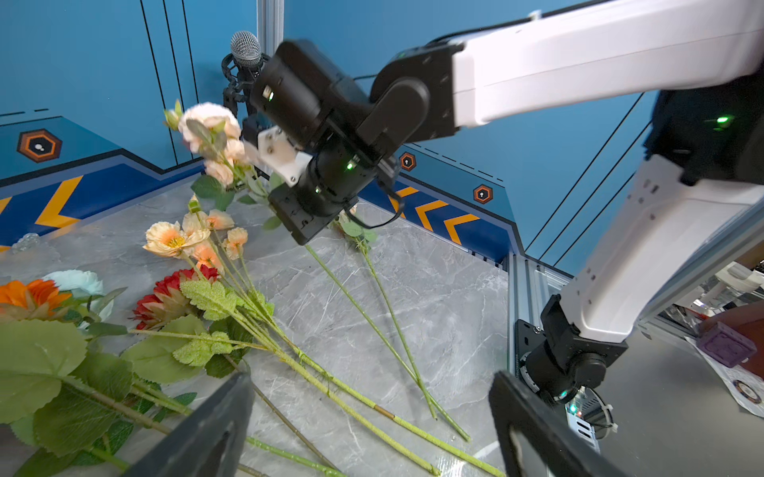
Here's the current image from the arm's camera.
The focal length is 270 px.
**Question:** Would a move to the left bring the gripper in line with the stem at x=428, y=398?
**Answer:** no

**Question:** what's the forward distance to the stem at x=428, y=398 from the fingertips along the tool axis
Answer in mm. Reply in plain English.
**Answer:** About 162 mm.

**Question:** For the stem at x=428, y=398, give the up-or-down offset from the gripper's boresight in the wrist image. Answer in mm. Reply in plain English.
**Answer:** Should be 256 mm down.

